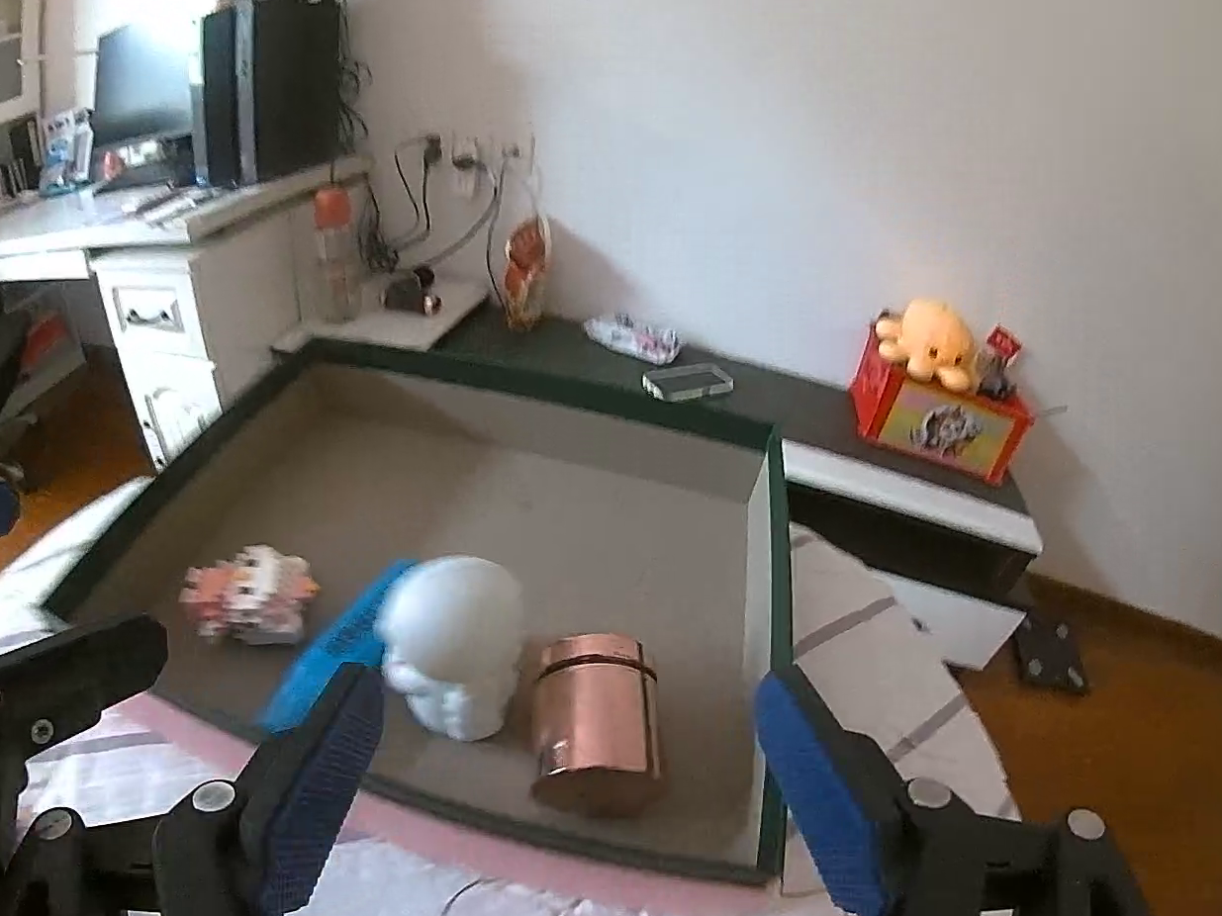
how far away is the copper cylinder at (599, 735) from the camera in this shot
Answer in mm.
180mm
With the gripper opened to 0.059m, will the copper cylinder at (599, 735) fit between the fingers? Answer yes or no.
yes
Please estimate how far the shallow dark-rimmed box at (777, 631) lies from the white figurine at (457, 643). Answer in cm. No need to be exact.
12cm
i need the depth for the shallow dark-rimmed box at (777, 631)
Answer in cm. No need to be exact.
21cm
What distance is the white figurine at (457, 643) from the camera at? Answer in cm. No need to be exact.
19cm
